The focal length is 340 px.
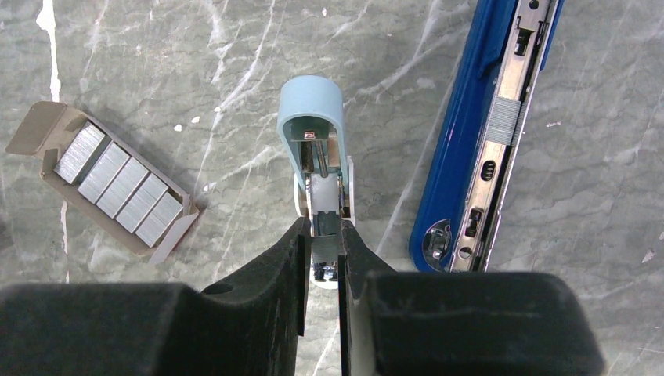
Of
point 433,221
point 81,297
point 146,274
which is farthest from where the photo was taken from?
point 146,274

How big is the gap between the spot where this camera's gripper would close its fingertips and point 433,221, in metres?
0.057

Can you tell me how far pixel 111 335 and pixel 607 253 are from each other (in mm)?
215

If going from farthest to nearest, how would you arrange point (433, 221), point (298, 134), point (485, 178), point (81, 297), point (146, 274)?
1. point (146, 274)
2. point (433, 221)
3. point (485, 178)
4. point (298, 134)
5. point (81, 297)

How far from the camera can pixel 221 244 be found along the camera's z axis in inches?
7.38

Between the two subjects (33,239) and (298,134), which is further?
(33,239)

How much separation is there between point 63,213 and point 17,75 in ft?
0.259

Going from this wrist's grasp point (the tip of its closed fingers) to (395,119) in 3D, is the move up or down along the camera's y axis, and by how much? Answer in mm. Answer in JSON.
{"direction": "up", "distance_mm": 53}

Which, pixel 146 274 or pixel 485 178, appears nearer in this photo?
pixel 485 178

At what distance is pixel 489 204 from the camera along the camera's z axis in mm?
148

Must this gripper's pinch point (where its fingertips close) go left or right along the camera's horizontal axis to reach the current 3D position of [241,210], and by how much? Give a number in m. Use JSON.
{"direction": "left", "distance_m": 0.047}

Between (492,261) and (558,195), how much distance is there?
47 millimetres

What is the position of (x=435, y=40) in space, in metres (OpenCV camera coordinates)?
(0.049, -0.073, 0.168)

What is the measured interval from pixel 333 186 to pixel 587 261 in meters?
0.139

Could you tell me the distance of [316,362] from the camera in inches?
7.51

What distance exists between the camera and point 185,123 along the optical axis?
182mm

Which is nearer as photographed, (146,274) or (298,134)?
(298,134)

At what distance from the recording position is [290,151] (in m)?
0.124

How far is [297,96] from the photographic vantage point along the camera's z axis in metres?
0.110

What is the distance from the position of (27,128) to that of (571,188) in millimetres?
274

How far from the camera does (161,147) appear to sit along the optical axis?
7.23 inches

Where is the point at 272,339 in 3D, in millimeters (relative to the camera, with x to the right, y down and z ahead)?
(-12, 29, 64)

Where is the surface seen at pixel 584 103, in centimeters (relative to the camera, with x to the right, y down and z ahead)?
(12.2, -4.1, 16.7)

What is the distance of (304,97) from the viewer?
0.357ft

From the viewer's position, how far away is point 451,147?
0.164 m

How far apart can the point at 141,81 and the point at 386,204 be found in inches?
5.77

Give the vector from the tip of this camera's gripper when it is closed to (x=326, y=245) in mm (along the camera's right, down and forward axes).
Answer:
(0, 9, 11)
